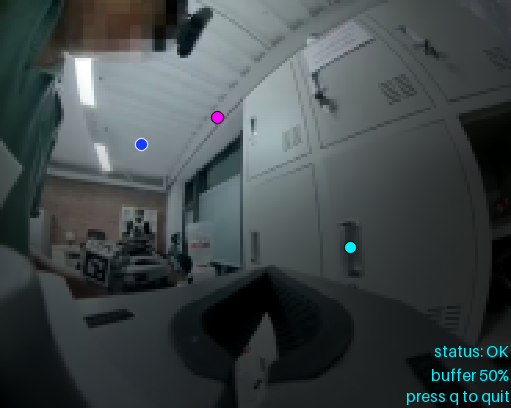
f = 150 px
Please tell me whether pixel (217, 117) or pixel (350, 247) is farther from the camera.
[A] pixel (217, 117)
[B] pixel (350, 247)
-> [A]
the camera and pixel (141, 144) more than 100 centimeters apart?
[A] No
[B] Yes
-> [B]
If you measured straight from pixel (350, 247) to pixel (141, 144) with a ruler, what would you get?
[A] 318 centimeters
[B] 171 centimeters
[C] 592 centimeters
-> [A]
